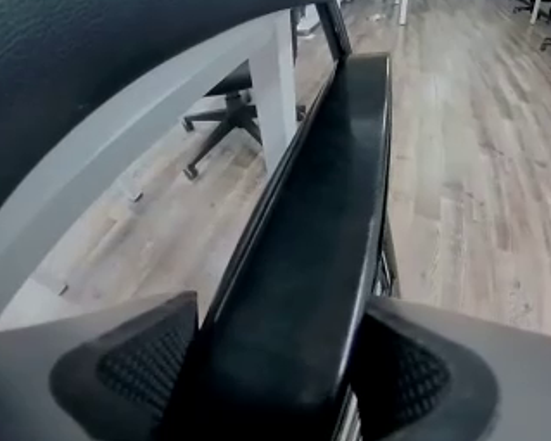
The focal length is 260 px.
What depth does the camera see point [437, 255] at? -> Around 81.8 cm.
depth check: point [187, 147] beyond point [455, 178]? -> Yes.
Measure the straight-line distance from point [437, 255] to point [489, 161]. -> Around 61.6 cm.
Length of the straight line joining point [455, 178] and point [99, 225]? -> Around 157.9 cm.
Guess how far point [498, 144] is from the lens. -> Around 106.4 cm.
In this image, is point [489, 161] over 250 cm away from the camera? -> No.
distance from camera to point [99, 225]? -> Around 106.8 cm.
